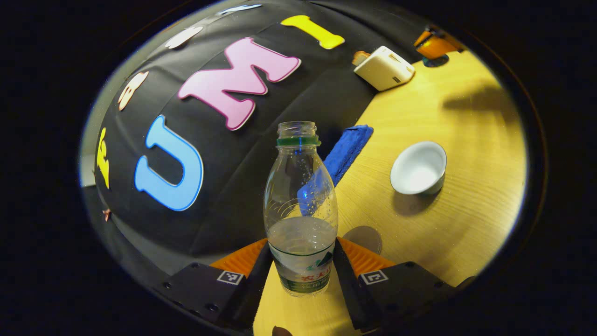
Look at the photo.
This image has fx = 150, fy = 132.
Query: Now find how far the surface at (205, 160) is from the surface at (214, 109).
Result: 186 mm
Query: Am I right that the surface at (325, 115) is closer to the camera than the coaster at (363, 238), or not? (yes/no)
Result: no
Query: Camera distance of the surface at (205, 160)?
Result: 415 mm
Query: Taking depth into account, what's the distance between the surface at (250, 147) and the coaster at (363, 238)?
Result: 412 mm
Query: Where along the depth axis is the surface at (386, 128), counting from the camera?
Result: 362 mm
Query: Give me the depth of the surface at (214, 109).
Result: 378 mm
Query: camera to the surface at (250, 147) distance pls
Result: 448 mm
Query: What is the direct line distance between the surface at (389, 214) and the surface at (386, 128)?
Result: 286 mm
